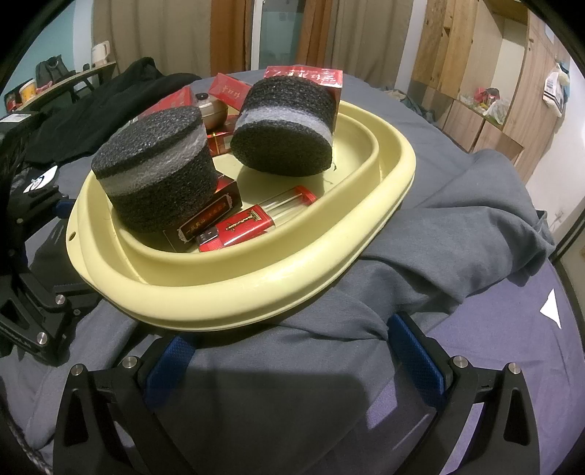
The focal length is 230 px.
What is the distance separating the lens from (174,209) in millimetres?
97

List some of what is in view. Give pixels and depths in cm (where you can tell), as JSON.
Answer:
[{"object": "grey garment", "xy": [456, 234], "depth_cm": 11.3}, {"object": "grey band", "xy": [157, 171]}, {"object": "red cap", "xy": [307, 195], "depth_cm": 13.3}, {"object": "red lighter", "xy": [241, 227], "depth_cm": 11.1}, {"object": "pale yellow basin", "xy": [255, 288], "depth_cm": 6.9}, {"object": "small brown pot", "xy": [210, 108], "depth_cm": 16.5}]

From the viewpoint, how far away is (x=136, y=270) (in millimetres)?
94

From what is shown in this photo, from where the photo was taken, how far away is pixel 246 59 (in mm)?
1318

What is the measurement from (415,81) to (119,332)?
2.462m

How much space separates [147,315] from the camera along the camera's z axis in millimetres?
64

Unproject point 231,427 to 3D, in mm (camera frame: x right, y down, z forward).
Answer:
(-24, 77, 67)

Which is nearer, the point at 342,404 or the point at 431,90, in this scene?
the point at 342,404

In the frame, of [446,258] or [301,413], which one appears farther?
[446,258]

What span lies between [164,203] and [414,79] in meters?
2.394

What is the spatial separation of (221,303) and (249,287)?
10 millimetres

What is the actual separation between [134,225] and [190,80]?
68.4 centimetres

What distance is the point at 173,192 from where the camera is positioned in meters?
0.091

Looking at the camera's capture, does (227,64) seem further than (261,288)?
Yes

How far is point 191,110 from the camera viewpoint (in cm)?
8.9

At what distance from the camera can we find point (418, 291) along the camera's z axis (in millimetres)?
102

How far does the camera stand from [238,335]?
0.311 feet

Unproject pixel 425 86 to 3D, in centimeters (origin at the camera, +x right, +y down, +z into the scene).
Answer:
(122.3, -141.0, 140.3)
